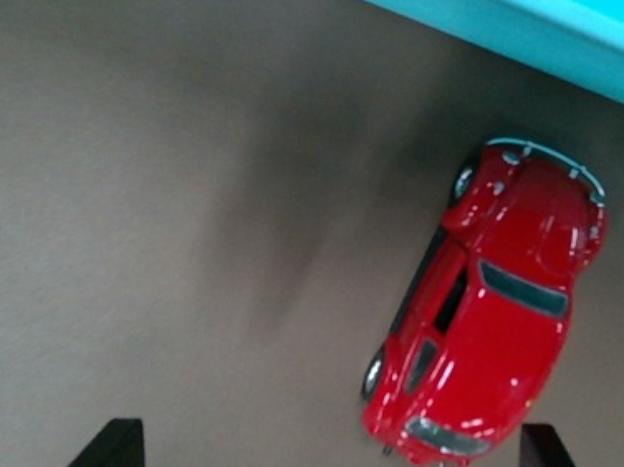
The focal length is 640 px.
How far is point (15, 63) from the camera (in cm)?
18.4
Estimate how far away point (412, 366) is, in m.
0.19
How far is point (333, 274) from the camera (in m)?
0.21
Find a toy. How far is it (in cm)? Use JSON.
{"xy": [459, 373], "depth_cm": 18.4}
